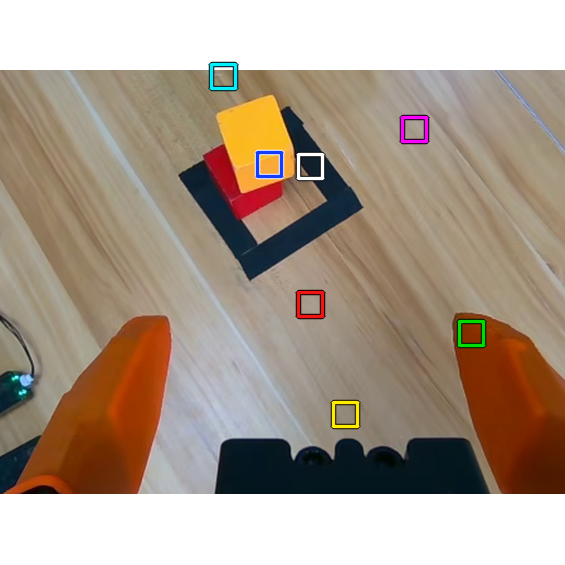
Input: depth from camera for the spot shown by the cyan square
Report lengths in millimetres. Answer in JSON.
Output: {"answer_mm": 405}
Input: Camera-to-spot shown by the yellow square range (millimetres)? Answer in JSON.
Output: {"answer_mm": 345}
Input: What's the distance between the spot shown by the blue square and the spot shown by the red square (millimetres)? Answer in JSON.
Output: {"answer_mm": 107}
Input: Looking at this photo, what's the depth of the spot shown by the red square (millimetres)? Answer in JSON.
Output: {"answer_mm": 363}
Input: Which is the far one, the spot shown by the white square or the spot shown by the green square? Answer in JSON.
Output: {"answer": "spot shown by the white square"}
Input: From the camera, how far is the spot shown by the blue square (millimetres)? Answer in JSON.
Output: {"answer_mm": 311}
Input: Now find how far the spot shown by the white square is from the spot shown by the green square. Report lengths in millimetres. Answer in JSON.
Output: {"answer_mm": 275}
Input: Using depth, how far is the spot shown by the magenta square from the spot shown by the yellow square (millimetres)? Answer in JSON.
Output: {"answer_mm": 224}
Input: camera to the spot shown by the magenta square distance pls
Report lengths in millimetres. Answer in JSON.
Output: {"answer_mm": 388}
